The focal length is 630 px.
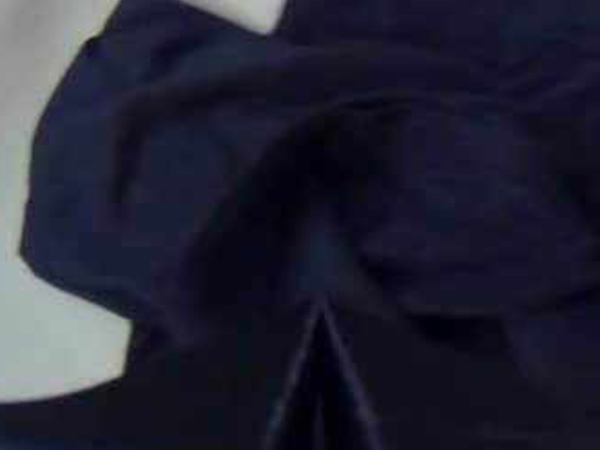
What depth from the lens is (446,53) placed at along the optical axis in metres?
0.23

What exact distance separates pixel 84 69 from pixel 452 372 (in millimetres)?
290

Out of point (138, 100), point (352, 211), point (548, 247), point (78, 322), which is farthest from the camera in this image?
point (78, 322)

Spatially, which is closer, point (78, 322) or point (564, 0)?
point (564, 0)

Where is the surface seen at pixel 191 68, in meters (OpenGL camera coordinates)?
(-0.049, 0.069, -0.269)

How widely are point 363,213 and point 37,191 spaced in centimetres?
20.2

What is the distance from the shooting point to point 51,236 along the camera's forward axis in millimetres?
310

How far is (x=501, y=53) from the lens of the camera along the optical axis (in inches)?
8.82

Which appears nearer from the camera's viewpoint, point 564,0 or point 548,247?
point 548,247

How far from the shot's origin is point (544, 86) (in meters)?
0.21

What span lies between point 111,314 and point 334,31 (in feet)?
0.62

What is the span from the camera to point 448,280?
197 mm

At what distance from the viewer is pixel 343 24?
0.880 ft

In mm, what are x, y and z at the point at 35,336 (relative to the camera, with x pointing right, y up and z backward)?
(-163, -72, -358)

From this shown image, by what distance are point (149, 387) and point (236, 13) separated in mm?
285

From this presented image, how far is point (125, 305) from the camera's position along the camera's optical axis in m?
0.28

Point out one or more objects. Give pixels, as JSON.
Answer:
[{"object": "t-shirt", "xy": [468, 195]}]

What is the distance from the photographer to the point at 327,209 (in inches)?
8.23
